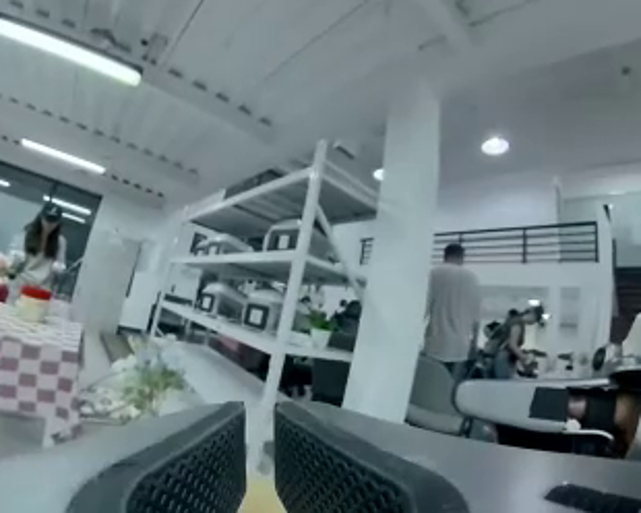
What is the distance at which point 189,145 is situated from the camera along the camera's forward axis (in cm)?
354.5

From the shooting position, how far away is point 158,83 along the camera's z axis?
7.180ft

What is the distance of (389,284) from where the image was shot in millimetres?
1576

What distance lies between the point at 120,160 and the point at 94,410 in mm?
3919

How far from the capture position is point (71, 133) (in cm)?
323.2

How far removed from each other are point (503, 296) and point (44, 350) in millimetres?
7634

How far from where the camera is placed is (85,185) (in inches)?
170.85

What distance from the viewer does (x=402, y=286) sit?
5.046ft

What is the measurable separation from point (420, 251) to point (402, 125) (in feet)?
2.498

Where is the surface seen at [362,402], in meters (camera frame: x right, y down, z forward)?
(0.221, 0.703, 1.467)

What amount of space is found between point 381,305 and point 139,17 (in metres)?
2.502

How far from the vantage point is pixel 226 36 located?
1.887 metres

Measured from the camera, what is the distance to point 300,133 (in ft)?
10.036

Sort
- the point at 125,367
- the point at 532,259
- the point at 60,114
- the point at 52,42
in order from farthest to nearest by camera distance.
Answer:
the point at 532,259 > the point at 60,114 > the point at 52,42 > the point at 125,367

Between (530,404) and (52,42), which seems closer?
(530,404)

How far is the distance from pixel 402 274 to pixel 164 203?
16.759 feet

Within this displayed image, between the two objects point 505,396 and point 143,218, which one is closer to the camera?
point 505,396

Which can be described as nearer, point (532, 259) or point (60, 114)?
point (60, 114)

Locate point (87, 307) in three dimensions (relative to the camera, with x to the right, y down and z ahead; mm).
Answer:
(-3843, 891, 4297)

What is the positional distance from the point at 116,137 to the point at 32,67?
148.8cm

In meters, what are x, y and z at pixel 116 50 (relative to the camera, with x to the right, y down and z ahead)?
(-1.600, -1.725, 1.932)

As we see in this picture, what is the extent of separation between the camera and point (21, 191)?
3.655 m

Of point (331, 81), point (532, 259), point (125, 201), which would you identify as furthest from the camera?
point (532, 259)
